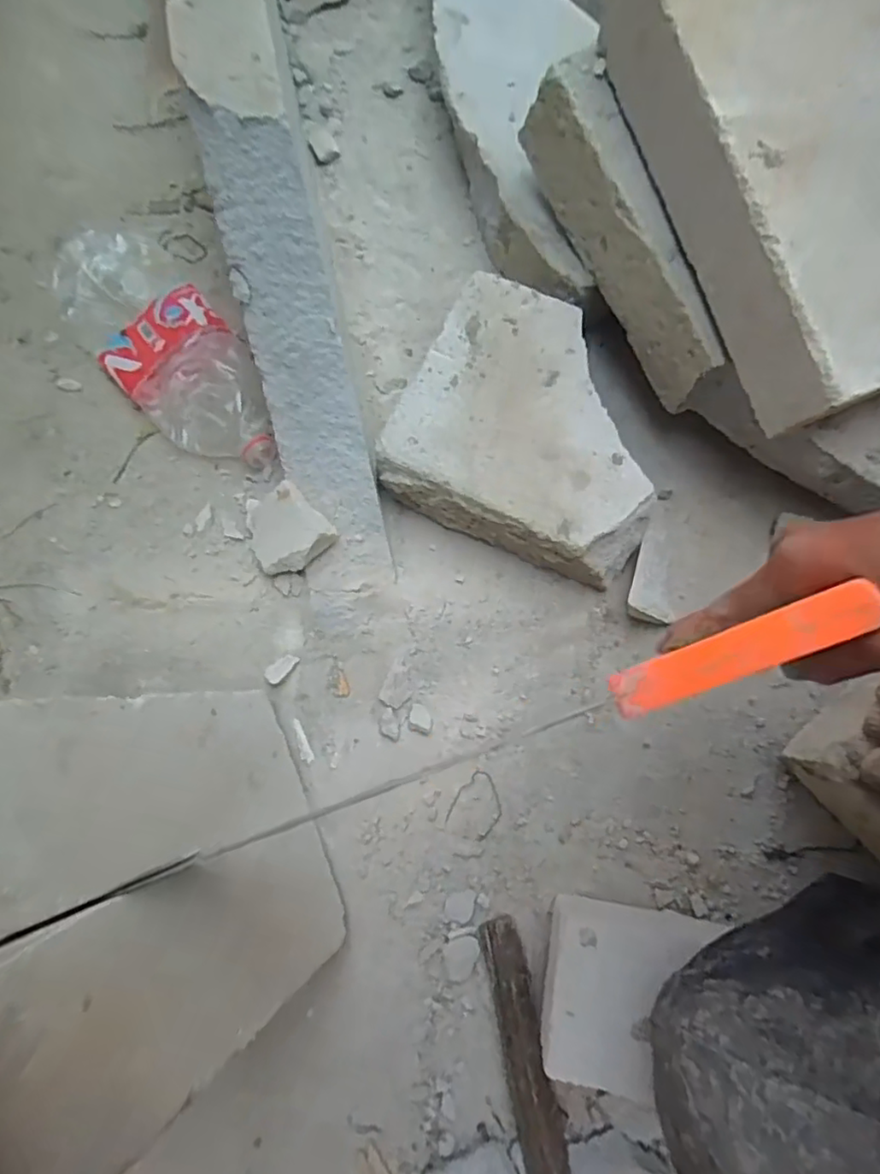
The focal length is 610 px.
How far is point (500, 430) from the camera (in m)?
0.500
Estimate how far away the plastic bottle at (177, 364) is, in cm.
58.3
